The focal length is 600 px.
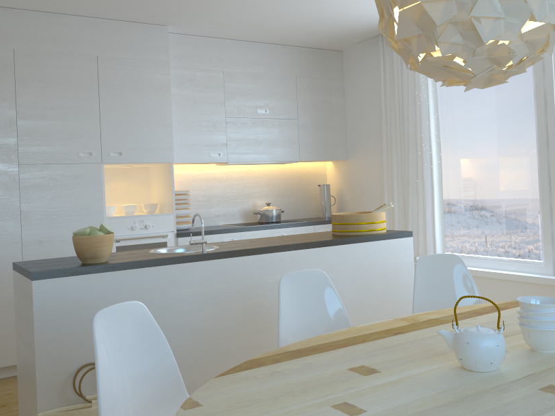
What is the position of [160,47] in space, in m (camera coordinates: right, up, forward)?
(-0.98, 1.35, 5.02)

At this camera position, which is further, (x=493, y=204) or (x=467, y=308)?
(x=493, y=204)

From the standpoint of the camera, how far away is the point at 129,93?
4890 mm

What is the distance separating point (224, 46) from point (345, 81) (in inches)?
55.0

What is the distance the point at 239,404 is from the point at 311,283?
1.25 meters

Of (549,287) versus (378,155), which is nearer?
(549,287)

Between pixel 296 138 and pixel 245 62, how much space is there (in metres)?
0.89

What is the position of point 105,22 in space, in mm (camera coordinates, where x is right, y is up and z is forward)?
(-1370, 1483, 4782)

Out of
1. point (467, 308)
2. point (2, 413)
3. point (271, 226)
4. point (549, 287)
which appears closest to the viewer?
point (467, 308)

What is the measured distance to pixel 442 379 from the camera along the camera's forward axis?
66.2 inches

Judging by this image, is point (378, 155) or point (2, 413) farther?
point (378, 155)

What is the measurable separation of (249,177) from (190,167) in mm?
640

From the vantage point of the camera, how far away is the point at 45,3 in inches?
172

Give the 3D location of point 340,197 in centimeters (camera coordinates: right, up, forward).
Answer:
(68, 12, 644)

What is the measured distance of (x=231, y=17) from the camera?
4.89 m

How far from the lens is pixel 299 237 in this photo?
404 cm

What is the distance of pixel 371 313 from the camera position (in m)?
3.88

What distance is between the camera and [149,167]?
5.56 metres

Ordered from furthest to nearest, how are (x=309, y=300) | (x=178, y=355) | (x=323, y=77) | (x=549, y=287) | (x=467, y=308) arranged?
(x=323, y=77)
(x=549, y=287)
(x=178, y=355)
(x=309, y=300)
(x=467, y=308)

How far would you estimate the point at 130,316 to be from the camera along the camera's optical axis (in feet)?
7.25

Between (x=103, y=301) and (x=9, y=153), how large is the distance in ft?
6.57

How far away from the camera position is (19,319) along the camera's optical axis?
3.22 metres

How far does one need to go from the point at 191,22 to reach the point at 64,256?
7.01 ft
